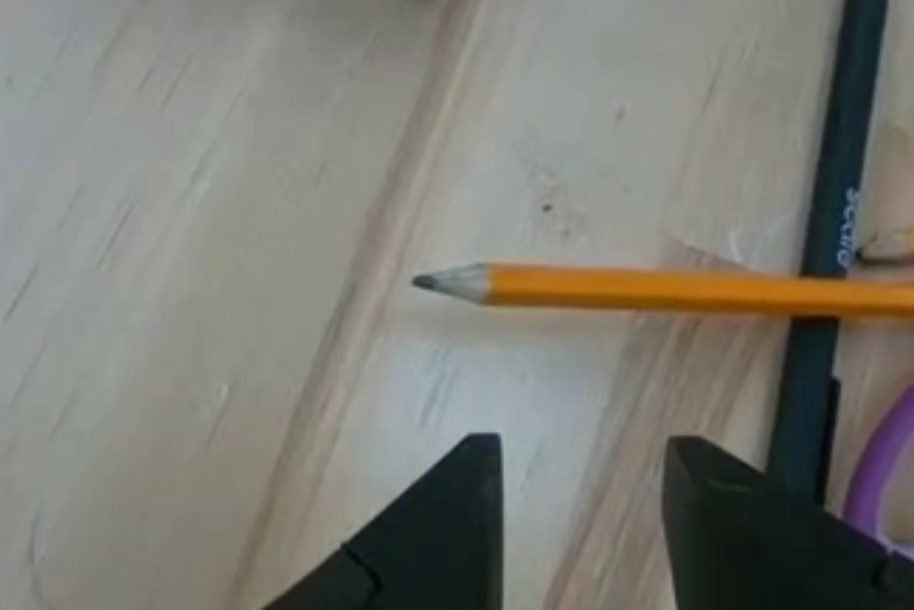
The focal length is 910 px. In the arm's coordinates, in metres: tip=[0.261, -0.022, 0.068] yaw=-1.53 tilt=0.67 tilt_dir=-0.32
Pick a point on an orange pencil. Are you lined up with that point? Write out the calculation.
Orange pencil: pixel (482, 282)
Where the gripper would land, going straight down: (466, 511)
Error right in the image ≈ -0.002 m
Error up in the image ≈ 0.037 m
Image right, in the arm's axes = (cos(yaw), sin(yaw)) = (cos(-1.53), sin(-1.53)) = (0.041, -0.999)
Image up, in the arm's axes = (-sin(yaw), cos(yaw)) = (0.999, 0.041)
Move = error right * image right + error up * image up = -0.002 * (0.041, -0.999) + 0.037 * (0.999, 0.041) = (0.037, 0.004) m
Target = tip + move = (0.261, -0.022) + (0.037, 0.004) = (0.298, -0.018) m
Distance to move = sqrt(0.037^2 + 0.004^2) = 0.037 m
Lined up (within 0.02 m)? 0.037 >= 0.02, so no
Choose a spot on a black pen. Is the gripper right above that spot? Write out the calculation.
Black pen: pixel (800, 448)
Where the gripper would land, going straight down: (466, 511)
Error right in the image ≈ 0.068 m
Error up in the image ≈ 0.012 m
Image right, in the arm's axes = (cos(yaw), sin(yaw)) = (cos(-1.53), sin(-1.53)) = (0.041, -0.999)
Image up, in the arm's axes = (-sin(yaw), cos(yaw)) = (0.999, 0.041)
Move = error right * image right + error up * image up = 0.068 * (0.041, -0.999) + 0.012 * (0.999, 0.041) = (0.015, -0.067) m
Target = tip + move = (0.261, -0.022) + (0.015, -0.067) = (0.276, -0.089) m
Distance to move = sqrt(0.015^2 + (-0.067)^2) = 0.069 m
Lined up (within 0.02 m)? 0.069 >= 0.02, so no
